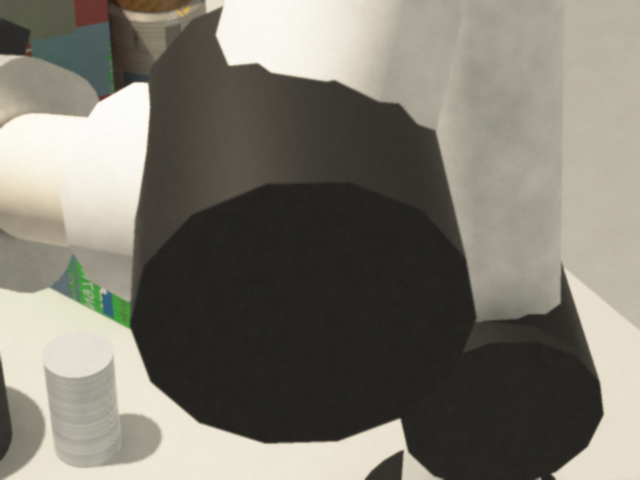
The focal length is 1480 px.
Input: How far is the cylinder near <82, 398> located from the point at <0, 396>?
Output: approx 5.7 centimeters
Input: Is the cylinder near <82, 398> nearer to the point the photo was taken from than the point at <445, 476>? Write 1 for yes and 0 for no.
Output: 0
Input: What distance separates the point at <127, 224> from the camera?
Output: Its depth is about 46.9 centimeters.
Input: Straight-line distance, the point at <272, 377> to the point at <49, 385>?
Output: Estimated: 47.4 centimeters.
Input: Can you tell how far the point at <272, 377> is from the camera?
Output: Somewhere near 44.1 centimeters.
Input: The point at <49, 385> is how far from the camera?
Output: I'd say 88.9 centimeters.
